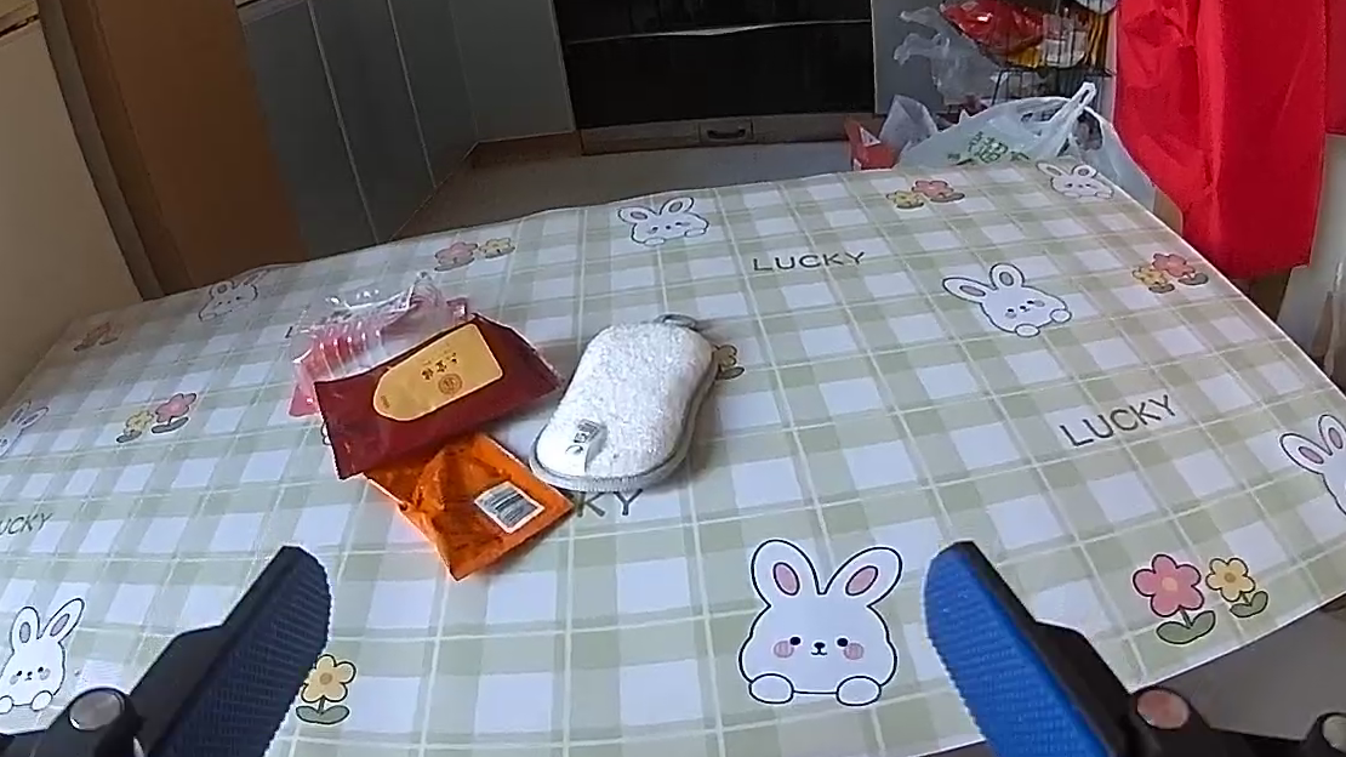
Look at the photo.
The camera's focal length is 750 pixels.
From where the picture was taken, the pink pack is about 55.9cm away.
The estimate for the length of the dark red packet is 14.8cm.
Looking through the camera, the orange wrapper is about 41.5cm away.
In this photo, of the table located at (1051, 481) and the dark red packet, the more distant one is the dark red packet.
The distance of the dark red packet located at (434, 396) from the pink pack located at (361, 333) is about 13.0cm.
